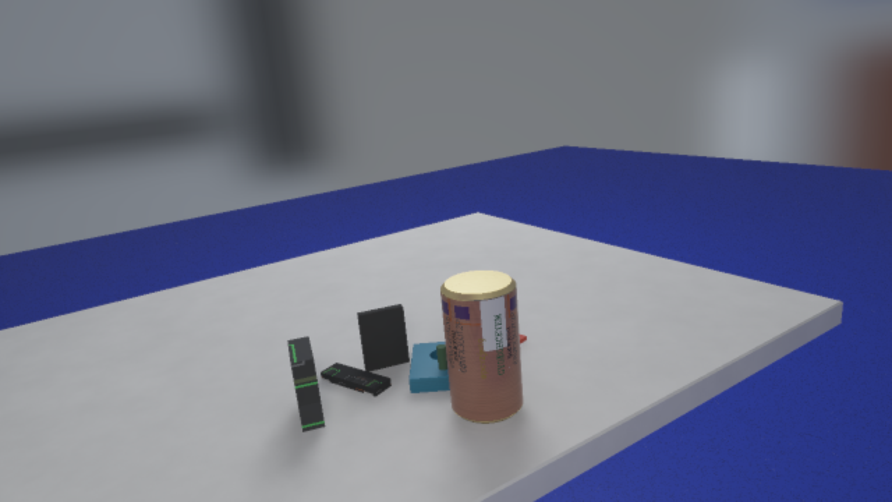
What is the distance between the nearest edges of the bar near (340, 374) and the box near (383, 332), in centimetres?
0.9

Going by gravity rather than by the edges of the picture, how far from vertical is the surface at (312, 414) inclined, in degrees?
0

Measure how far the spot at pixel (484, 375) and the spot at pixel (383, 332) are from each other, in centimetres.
15.9

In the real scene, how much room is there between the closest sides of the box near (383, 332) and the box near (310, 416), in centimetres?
6.3

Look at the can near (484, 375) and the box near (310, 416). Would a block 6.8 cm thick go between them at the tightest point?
yep

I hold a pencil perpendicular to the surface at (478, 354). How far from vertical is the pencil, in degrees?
90

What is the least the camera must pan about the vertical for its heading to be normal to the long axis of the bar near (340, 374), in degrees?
35

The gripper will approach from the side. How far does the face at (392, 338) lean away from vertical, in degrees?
0

